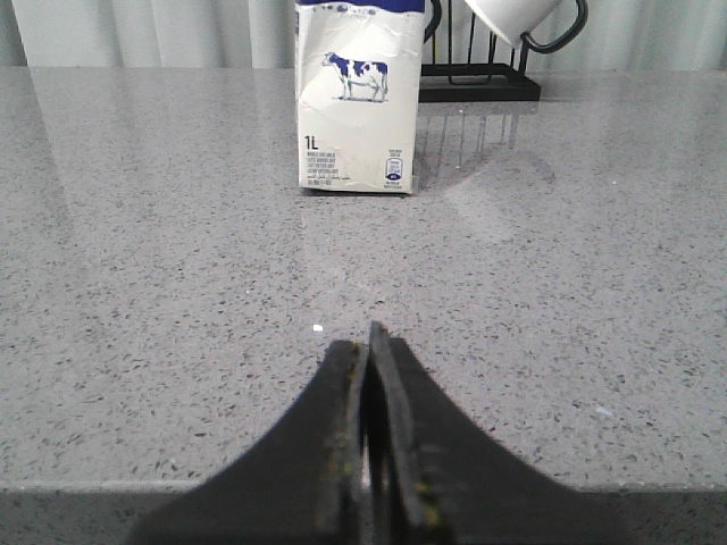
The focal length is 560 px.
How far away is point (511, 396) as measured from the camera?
0.668ft

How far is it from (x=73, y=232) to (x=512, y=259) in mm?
245

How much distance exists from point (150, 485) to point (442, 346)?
11.7cm

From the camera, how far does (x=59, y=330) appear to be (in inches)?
9.35

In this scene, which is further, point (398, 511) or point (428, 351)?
point (428, 351)

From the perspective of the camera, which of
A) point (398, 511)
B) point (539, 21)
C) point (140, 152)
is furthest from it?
point (539, 21)

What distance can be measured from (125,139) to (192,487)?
37.2 centimetres

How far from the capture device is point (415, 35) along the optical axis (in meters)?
0.314

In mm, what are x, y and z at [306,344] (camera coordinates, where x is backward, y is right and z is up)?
(-230, -24, -40)

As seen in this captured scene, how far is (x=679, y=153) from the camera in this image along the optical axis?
0.438m

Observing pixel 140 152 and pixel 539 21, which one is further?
pixel 539 21

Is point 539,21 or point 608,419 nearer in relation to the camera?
point 608,419

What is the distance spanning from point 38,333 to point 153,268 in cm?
6.2

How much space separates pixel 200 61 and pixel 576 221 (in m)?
0.565

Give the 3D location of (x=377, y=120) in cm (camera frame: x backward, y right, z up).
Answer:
(-33.6, 0.8, 7.6)

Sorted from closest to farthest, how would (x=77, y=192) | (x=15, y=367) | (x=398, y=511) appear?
(x=398, y=511) < (x=15, y=367) < (x=77, y=192)

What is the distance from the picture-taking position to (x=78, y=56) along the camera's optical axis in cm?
72.4

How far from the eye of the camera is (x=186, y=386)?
0.682ft

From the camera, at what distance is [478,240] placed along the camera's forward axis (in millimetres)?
311

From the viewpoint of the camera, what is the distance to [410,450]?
7.4cm

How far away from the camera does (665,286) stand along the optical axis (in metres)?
0.269

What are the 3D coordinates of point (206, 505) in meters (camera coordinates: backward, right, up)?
(-0.060, -0.017, -0.028)
